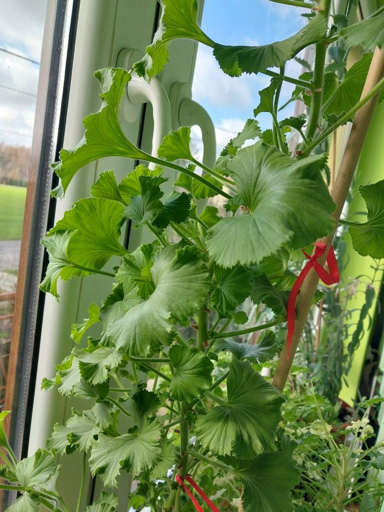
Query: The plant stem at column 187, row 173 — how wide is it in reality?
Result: 0.005 m
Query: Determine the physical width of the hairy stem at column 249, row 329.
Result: 0.004 m
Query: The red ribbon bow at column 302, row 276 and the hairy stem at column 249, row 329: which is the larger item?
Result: the red ribbon bow
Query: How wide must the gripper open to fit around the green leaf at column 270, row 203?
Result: 0.101 m
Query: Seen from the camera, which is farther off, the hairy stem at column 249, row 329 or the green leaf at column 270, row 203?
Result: the hairy stem
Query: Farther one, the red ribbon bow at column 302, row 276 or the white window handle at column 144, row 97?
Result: the white window handle
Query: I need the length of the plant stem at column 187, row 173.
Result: 0.078 m
